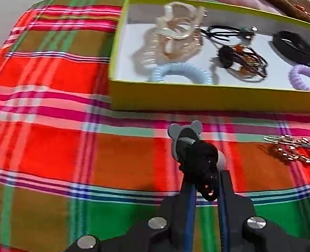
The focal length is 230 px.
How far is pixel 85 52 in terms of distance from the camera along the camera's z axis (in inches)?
8.92

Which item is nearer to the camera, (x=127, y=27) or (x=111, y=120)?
(x=111, y=120)

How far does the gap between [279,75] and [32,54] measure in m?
0.275

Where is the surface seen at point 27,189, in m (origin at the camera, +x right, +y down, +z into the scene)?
(-0.091, 0.043, 0.140)

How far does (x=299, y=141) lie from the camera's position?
17.4 cm

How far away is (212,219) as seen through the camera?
0.140m

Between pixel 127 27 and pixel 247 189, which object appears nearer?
pixel 247 189

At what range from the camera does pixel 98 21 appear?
0.860 feet

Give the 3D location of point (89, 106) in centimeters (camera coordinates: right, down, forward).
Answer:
(-5.4, -1.5, 18.5)

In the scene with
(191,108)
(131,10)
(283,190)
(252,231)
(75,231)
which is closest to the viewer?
(252,231)

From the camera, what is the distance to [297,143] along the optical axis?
0.174 meters

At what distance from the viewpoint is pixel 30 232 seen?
126 millimetres

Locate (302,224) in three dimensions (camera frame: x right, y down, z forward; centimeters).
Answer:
(10.4, 7.5, 13.4)

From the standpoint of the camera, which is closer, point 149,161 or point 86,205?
point 86,205

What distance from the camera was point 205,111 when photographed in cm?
19.1

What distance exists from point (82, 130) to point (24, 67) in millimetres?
109

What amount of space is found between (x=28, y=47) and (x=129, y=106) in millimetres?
155

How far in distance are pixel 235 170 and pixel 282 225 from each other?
55 millimetres

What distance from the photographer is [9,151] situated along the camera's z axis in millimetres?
153

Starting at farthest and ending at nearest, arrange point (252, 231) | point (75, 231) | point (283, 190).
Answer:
point (283, 190), point (75, 231), point (252, 231)

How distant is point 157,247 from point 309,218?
0.134m

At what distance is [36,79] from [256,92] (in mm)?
199

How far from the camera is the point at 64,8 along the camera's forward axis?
28.1cm
